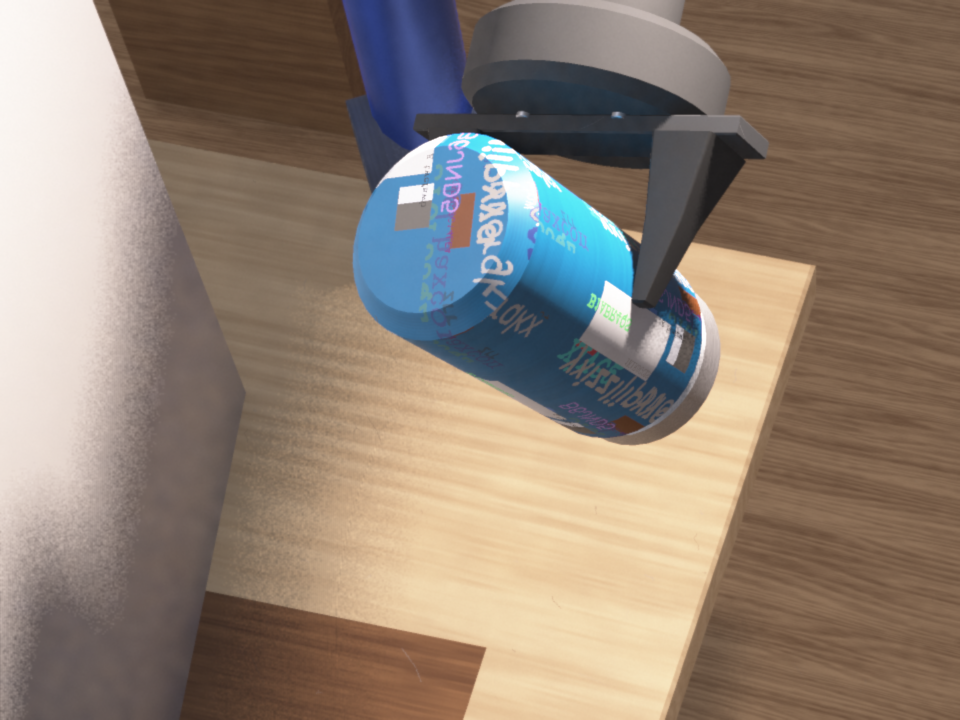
<question>the camera and the jar @ (530, 293) less than 1 meter apart?</question>
<answer>Yes</answer>
<question>Depth of pixel (401, 18) minus depth of pixel (641, 385)? Answer in m. Leave out the unit.</question>
<answer>0.295</answer>
<question>Farther one, pixel (42, 54) or pixel (515, 674)?</question>
<answer>pixel (515, 674)</answer>
